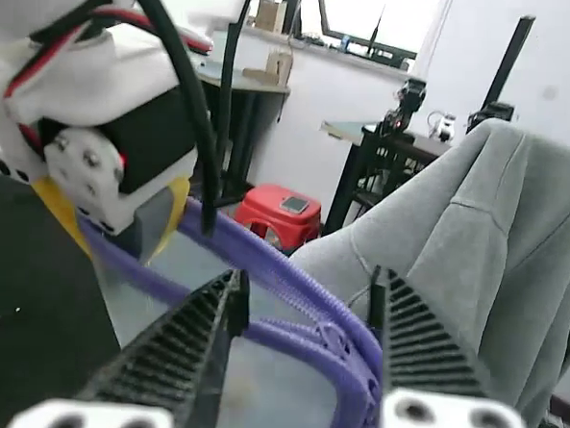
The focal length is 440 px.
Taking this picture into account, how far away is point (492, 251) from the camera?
425 millimetres

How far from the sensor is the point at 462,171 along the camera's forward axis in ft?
1.38

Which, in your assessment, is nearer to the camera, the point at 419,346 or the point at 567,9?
the point at 419,346

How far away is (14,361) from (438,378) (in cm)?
32.7

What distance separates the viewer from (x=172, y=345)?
3.75 inches

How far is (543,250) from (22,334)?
485mm

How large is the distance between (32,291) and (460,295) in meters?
0.39

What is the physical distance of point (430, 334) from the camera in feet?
0.31

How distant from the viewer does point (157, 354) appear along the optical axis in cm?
9.2

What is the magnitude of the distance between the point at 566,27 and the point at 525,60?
167 mm

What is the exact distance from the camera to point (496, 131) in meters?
0.41

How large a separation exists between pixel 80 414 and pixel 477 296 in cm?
42.4

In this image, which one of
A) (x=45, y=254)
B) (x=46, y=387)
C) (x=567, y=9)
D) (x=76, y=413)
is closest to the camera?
(x=76, y=413)

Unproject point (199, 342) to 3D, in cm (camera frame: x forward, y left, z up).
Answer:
(9.8, 1.9, -2.9)

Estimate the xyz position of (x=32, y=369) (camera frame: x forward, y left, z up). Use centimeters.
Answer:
(31.1, 17.8, -11.0)

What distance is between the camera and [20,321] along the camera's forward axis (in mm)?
344

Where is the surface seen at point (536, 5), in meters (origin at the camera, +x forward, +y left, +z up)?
(1.606, -0.939, 0.778)

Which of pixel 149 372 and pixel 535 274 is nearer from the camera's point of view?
pixel 149 372

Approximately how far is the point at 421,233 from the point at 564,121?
1.55 meters

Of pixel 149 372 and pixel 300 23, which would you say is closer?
pixel 149 372

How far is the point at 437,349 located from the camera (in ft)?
0.30

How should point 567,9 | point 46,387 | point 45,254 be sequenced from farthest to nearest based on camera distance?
point 567,9, point 45,254, point 46,387

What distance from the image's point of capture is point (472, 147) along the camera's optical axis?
0.41m
